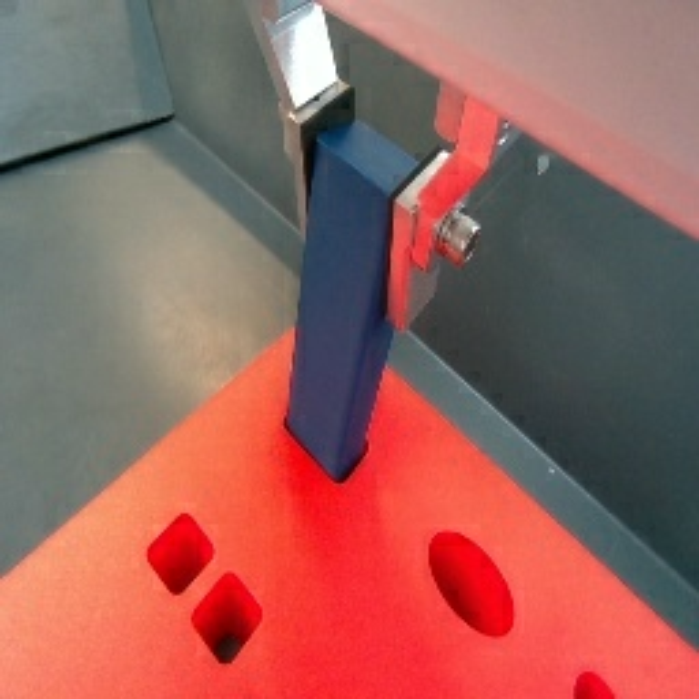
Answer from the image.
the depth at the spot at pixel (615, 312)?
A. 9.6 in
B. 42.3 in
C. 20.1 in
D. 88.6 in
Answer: A.
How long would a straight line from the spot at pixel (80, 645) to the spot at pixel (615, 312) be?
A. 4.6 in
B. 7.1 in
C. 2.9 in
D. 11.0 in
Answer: D.
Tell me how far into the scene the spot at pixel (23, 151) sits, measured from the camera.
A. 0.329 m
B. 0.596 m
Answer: A.
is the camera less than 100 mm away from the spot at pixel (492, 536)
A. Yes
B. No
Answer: B.
